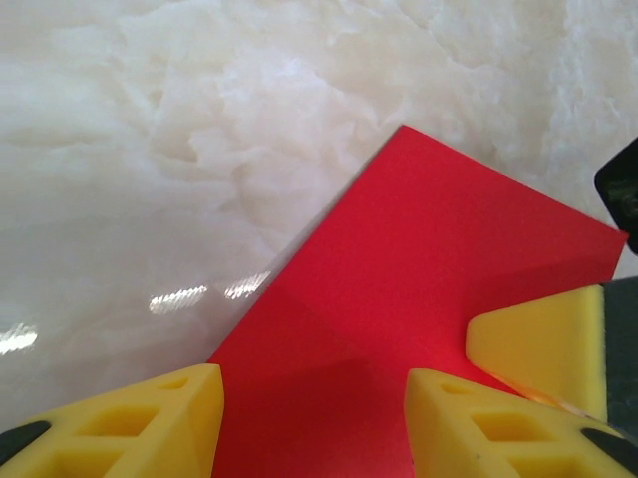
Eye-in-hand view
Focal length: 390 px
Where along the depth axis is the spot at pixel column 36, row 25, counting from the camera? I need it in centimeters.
10.7 centimeters
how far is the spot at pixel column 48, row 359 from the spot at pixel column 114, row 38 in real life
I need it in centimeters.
9.4 centimeters
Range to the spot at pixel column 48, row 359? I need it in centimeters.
10.1 centimeters
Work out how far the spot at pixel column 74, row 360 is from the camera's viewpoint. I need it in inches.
4.1 inches
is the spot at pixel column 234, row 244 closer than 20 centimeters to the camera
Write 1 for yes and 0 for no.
1
